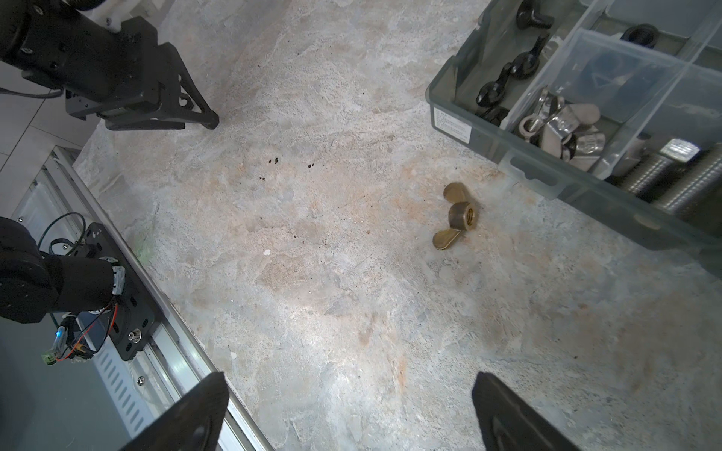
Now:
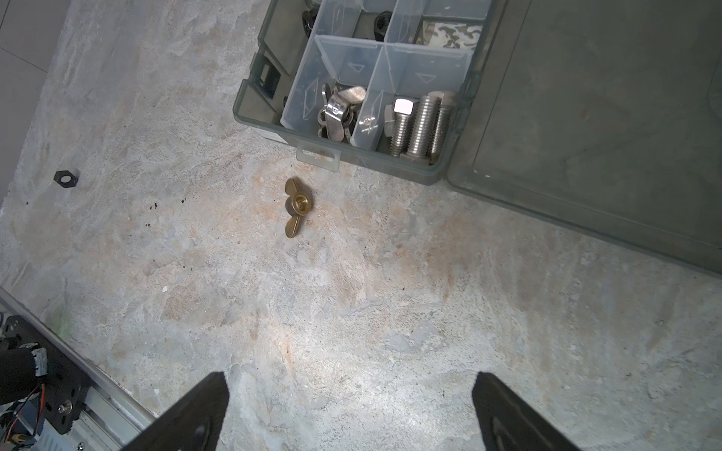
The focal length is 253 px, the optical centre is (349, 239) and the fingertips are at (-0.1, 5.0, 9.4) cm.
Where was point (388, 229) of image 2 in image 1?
[571, 281]
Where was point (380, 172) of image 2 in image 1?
[579, 211]
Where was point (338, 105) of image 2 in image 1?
[567, 120]
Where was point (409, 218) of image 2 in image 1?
[604, 278]
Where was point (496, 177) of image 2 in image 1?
out of view
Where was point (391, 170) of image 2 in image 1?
[608, 215]
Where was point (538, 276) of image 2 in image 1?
out of view
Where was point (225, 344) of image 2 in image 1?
[325, 335]
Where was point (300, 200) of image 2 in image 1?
[470, 212]
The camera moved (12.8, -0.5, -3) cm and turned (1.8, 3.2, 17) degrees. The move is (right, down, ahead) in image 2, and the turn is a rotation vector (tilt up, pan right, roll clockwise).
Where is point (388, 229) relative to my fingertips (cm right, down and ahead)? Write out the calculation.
Match in image 1: (571, 281)
Lens distortion: small
Corrected for the turn = (571, 281) rotated by (-1.8, -3.2, -17) degrees = (551, 225)
Parallax in x = 551 - 388 = 163 px
Pixels from centre = 551 - 349 = 202 px
Depth = (focal length * move right - pixels from centre * move ahead) / parallax = (253 * 12.8 - 202 * (-3)) / 163 = (3238.4 - (-606)) / 163 = 3844.4 / 163 = 23.6 cm
Right of the camera = (x - centre x) * depth / focal length = (388 - 349) * 23.6 / 253 = 3.6 cm
Down from the camera = (y - centre y) * depth / focal length = (229 - 239) * 23.6 / 253 = -0.9 cm
Offset = (right, down, depth) - fingertips = (3.6, -0.9, 23.6) - (-0.1, 5.0, 9.4) = (3.7, -5.9, 14.2) cm
Between the fingers? no
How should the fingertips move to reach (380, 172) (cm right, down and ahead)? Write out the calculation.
Match in image 1: (579, 211)
Lens distortion: small
Corrected for the turn = (579, 211) rotated by (-1.8, -3.2, -17) degrees = (537, 159)
Parallax in x = 537 - 380 = 157 px
Pixels from centre = 537 - 349 = 188 px
Depth = (focal length * move right - pixels from centre * move ahead) / parallax = (253 * 12.8 - 188 * (-3)) / 157 = (3238.4 - (-564)) / 157 = 3802.4 / 157 = 24.2 cm
Right of the camera: about 2.9 cm
Down from the camera: about -6.0 cm
Offset = (right, down, depth) - fingertips = (2.9, -6.0, 24.2) - (-0.1, 5.0, 9.4) = (3.0, -11.0, 14.8) cm
Between the fingers? no
